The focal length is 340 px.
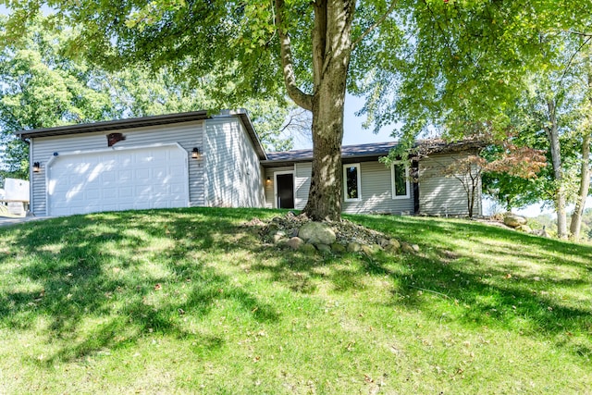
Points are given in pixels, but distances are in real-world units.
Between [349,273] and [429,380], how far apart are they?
5.69 feet

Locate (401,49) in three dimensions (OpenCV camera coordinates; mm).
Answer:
(3032, -4236, 9820)

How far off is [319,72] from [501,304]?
14.3 feet

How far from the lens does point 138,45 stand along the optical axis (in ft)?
26.2

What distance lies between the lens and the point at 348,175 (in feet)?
49.6

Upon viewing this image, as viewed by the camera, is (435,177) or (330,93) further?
(435,177)

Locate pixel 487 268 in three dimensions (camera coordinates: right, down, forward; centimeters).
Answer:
(267, 100, 480)

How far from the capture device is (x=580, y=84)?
1365cm

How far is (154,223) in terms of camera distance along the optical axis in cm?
634

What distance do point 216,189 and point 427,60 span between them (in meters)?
7.35

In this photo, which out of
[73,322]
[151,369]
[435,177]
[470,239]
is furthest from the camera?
[435,177]

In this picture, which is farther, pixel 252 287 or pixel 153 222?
pixel 153 222

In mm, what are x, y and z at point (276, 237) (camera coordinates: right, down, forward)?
(-302, 604, 5211)

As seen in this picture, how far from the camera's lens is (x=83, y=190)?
1179cm

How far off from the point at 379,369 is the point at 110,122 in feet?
38.4

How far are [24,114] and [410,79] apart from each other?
21766 millimetres

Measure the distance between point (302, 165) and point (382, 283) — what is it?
11737 millimetres

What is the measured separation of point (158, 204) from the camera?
11.4 meters

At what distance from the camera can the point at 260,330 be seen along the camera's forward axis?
3.06 meters

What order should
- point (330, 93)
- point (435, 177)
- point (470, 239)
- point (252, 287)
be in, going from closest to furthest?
point (252, 287)
point (330, 93)
point (470, 239)
point (435, 177)

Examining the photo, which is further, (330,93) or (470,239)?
(470,239)

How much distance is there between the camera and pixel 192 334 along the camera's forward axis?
116 inches

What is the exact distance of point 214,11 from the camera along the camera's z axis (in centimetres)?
733
